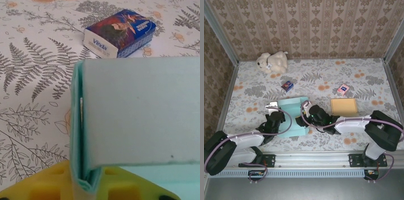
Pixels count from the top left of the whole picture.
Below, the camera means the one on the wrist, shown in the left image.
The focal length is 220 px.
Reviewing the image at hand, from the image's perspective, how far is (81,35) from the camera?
28.3cm

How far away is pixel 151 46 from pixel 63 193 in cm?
25.3

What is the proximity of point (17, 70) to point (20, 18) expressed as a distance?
0.337 ft

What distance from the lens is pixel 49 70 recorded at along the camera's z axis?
235 millimetres

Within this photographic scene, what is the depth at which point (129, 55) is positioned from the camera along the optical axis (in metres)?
0.267

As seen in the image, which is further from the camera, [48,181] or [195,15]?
[195,15]

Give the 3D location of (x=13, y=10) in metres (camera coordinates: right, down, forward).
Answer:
(-0.124, -0.129, 0.299)

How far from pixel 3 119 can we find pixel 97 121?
15.9cm

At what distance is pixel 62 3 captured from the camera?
0.328 m

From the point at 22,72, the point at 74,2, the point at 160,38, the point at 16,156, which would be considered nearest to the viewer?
the point at 16,156

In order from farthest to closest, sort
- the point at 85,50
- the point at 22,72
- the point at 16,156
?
the point at 85,50 → the point at 22,72 → the point at 16,156

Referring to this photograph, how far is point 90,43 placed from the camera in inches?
10.08

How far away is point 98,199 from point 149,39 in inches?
9.70

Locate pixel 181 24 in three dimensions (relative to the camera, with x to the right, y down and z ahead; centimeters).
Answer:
(11.9, -11.2, 33.1)

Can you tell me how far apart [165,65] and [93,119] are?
3.0 cm

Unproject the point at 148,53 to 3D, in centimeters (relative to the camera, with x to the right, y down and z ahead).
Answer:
(6.0, -5.7, 27.7)

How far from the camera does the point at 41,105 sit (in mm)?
205

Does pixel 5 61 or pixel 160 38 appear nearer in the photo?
pixel 5 61

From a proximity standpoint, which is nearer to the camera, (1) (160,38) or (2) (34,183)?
(2) (34,183)

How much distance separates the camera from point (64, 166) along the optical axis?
3.28 inches

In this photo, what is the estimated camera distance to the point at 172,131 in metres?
0.056

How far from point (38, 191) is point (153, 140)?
0.041 meters

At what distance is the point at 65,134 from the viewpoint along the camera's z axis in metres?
0.191
